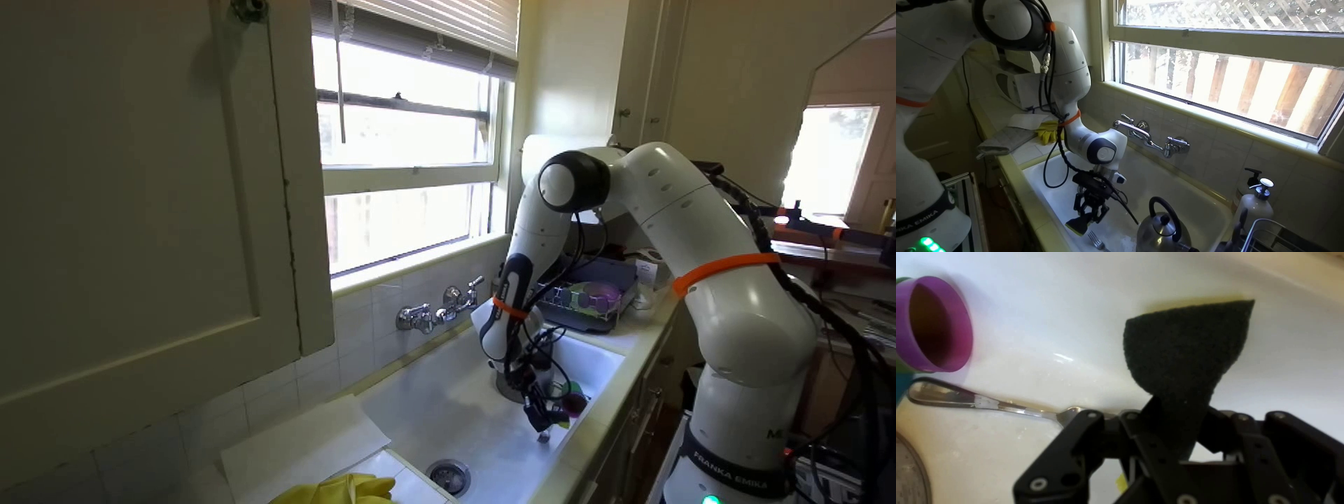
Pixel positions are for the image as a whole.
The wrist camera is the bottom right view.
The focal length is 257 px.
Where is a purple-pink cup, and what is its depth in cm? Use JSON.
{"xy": [962, 336], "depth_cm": 24.0}
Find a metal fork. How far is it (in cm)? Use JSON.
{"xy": [1011, 407], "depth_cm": 23.9}
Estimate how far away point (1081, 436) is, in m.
0.108
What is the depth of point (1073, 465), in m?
0.091
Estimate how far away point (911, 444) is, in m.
0.224
